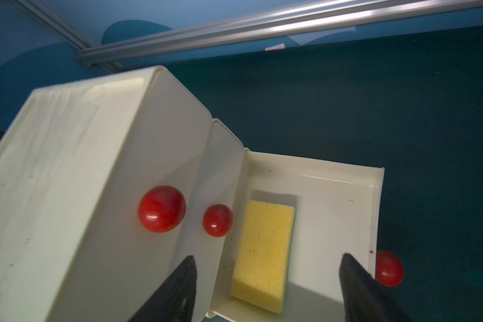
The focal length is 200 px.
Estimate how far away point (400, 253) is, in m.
0.231
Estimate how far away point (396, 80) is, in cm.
31.0
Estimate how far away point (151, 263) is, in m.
0.149
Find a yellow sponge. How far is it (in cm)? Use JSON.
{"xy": [260, 271], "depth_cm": 25.5}
